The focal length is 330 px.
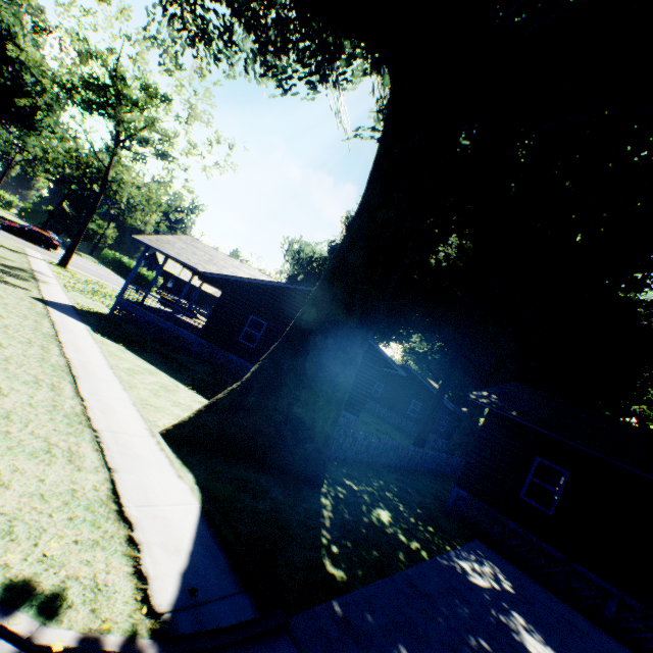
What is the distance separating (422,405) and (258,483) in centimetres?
2988

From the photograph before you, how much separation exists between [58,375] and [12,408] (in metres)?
2.24

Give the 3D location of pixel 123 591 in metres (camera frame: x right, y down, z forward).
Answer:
(-2.15, 2.81, 3.47)

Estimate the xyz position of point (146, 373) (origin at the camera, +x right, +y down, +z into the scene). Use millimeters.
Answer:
(-6218, 1638, 11273)

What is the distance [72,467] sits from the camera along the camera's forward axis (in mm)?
4895

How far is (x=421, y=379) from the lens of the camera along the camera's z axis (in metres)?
35.1

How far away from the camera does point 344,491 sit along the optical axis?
382 inches

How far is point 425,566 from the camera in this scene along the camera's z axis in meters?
7.59

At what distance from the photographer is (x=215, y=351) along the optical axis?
60.6ft

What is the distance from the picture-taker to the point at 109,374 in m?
9.24

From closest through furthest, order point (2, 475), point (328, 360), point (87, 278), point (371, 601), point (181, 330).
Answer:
point (2, 475), point (371, 601), point (328, 360), point (181, 330), point (87, 278)

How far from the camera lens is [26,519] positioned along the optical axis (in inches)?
146

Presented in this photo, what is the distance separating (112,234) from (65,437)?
272 feet

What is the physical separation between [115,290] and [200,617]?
3423 cm

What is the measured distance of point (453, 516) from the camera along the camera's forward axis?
1273 cm

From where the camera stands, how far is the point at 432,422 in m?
19.2

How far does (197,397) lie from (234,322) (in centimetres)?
759

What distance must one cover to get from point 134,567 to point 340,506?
5.70 metres

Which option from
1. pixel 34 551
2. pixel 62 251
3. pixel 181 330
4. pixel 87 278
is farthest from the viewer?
pixel 62 251

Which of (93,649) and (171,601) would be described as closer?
(93,649)

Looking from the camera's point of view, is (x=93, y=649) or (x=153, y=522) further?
(x=153, y=522)

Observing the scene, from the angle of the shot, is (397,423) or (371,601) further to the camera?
(397,423)

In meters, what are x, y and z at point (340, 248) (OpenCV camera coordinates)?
(0.41, -2.32, 9.72)
